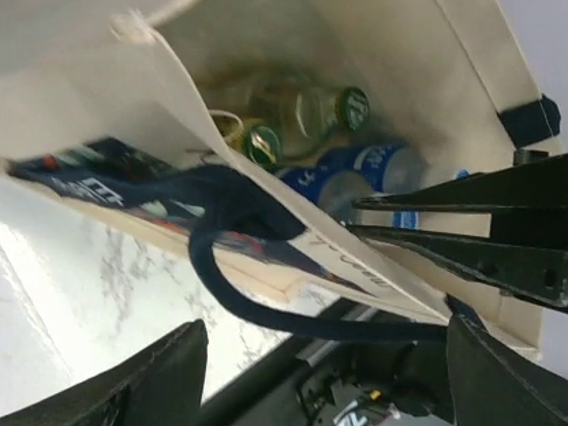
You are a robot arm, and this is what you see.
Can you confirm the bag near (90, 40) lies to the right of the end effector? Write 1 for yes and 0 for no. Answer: 0
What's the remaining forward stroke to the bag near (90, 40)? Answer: about 6.3 cm
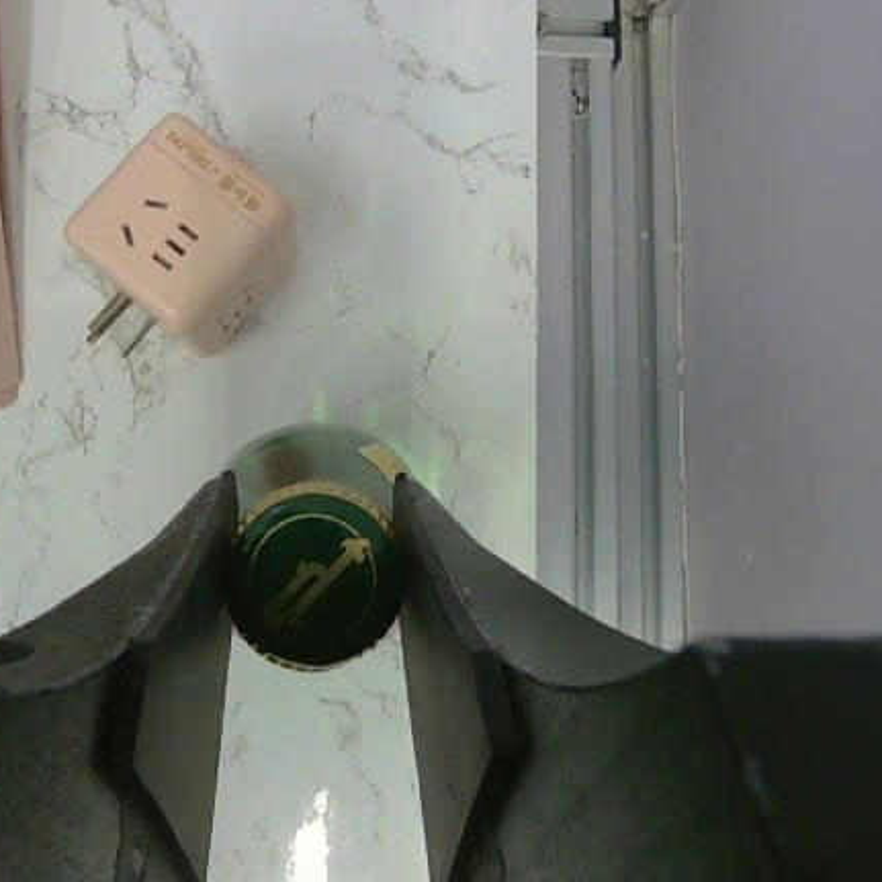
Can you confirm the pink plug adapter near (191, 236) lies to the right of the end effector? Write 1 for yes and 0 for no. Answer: 0
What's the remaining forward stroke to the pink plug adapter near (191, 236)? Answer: about 12.5 cm
